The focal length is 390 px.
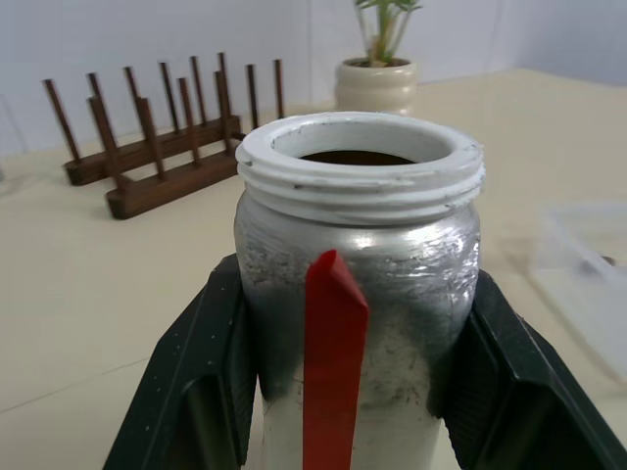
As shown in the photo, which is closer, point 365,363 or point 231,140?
point 365,363

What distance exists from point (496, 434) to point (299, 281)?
4.1cm

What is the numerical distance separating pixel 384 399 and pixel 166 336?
1.55 inches

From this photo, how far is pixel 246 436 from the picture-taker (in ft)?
0.24

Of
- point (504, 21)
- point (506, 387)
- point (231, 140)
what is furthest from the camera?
point (504, 21)

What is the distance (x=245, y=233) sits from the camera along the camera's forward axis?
67 millimetres

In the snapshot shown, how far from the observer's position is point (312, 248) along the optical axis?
60 mm

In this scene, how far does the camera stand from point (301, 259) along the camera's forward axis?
6.1 centimetres

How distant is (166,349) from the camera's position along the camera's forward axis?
0.06 metres

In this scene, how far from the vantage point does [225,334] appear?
0.06 m

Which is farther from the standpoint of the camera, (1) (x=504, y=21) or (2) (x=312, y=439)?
(1) (x=504, y=21)

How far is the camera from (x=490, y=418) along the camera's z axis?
62 millimetres

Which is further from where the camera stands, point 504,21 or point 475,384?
point 504,21

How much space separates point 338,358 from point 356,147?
44 mm

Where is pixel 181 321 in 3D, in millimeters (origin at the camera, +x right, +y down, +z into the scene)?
(-23, 15, 68)

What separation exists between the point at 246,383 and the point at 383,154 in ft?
0.17

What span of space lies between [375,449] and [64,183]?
0.43 metres

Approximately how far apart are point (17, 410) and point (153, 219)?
17.5 cm

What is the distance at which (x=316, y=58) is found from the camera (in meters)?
0.58

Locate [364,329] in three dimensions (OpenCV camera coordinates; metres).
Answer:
(0.008, 0.015, 0.060)

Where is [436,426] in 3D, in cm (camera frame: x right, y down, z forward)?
(2.5, 3.9, 7.9)

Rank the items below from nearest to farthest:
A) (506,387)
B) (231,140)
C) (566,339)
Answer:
(506,387) < (566,339) < (231,140)

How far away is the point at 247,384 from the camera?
7.3 centimetres
